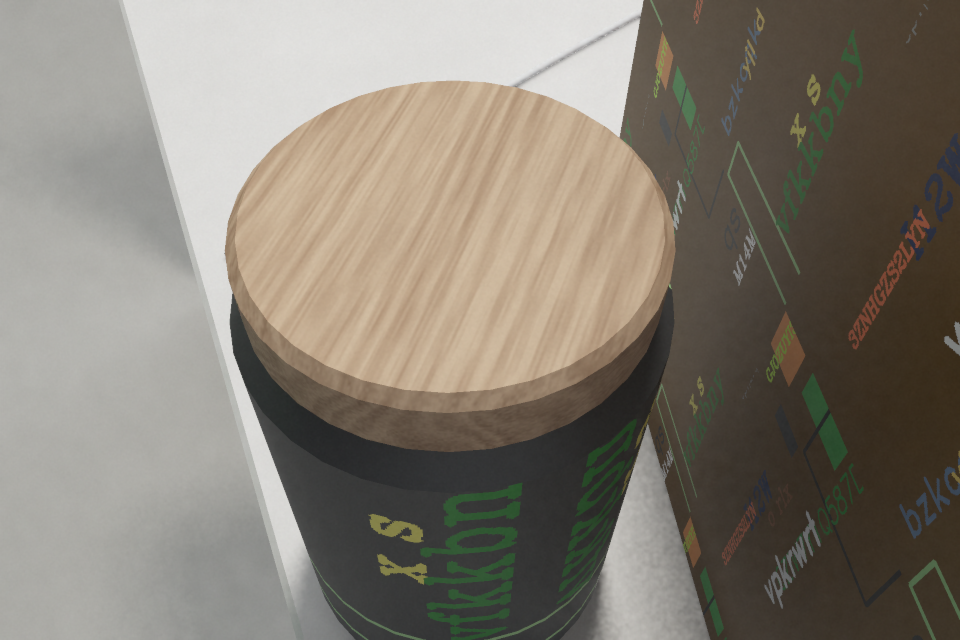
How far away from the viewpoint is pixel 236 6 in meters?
0.394

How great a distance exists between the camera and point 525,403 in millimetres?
121

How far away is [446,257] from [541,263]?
1.5 centimetres

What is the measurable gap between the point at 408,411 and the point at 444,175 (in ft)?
0.147

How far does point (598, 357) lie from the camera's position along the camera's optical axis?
4.90 inches

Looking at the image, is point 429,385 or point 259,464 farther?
point 259,464

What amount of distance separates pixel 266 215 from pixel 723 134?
97 mm

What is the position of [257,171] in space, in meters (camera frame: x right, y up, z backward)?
(-0.037, 0.025, -0.146)

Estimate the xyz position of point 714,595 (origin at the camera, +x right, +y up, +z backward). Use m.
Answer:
(0.058, -0.068, -0.216)

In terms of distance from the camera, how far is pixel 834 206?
0.138 m

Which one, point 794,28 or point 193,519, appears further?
point 193,519

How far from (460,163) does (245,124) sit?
0.222m

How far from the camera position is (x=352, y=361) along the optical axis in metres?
0.123

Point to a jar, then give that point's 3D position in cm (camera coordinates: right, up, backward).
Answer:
[453,350], at (-0.4, -0.4, -12.4)

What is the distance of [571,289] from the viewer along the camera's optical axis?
0.430 ft

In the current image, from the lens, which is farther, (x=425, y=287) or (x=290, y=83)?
(x=290, y=83)

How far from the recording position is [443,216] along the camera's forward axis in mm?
140

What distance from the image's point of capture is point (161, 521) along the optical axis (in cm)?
96.4
